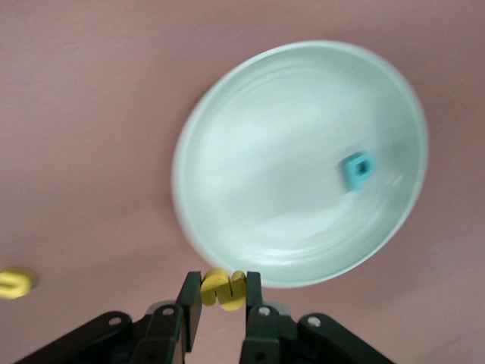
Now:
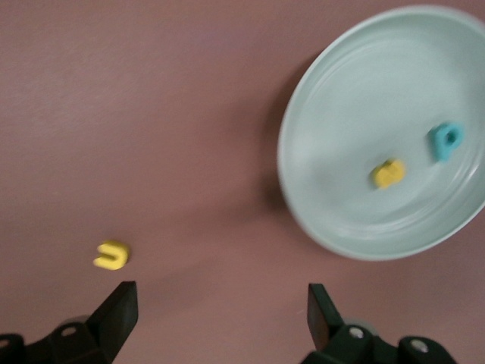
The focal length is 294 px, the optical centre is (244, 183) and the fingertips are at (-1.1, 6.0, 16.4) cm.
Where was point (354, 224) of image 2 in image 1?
[268, 250]
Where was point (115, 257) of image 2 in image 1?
[15, 286]
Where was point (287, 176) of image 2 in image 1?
[185, 196]
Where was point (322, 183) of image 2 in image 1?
[228, 207]
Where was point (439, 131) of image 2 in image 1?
[350, 162]
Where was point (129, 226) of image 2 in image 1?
[31, 253]
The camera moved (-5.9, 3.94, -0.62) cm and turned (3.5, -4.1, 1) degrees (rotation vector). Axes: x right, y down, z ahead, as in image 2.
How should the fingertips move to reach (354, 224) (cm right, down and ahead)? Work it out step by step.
Same point in image 1: (268, 250)
Lens distortion: small
Without the rotation = (268, 250) rotated by (-3.5, 4.1, -1) degrees = (291, 269)
Parallax in x = 291 - 354 = -63 px
Pixels from centre = 291 - 244 = 47 px
Depth = (focal length · move right - pixels from centre · move ahead) / parallax = (294 · (-5.9) - 47 · (-0.62)) / (-63) = (-1734.6 - (-29.14)) / (-63) = -1705.46 / (-63) = 27.1 cm
Right of the camera = (x - centre x) · depth / focal length = (354 - 244) · 27.1 / 294 = 10.1 cm
Down from the camera = (y - centre y) · depth / focal length = (224 - 183) · 27.1 / 294 = 3.8 cm
Offset = (right, down, depth) - fingertips = (10.1, 3.8, 27.1) - (-1.1, 6.0, 16.4) = (11.2, -2.2, 10.7) cm
Would closing now pinch that exact spot? no
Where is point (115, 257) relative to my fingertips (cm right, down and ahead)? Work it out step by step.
Same point in image 1: (15, 286)
Lens distortion: small
Without the rotation = (15, 286) rotated by (-3.5, 4.1, -1) degrees = (44, 304)
Parallax in x = 44 - 115 = -71 px
Pixels from centre = 44 - 244 = -200 px
Depth = (focal length · move right - pixels from centre · move ahead) / parallax = (294 · (-5.9) - (-200) · (-0.62)) / (-71) = (-1734.6 - 124) / (-71) = -1858.6 / (-71) = 26.2 cm
Right of the camera = (x - centre x) · depth / focal length = (115 - 244) · 26.2 / 294 = -11.5 cm
Down from the camera = (y - centre y) · depth / focal length = (257 - 183) · 26.2 / 294 = 6.6 cm
Offset = (right, down, depth) - fingertips = (-11.5, 6.6, 26.2) - (-1.1, 6.0, 16.4) = (-10.4, 0.6, 9.8) cm
Would closing now pinch that exact spot? no
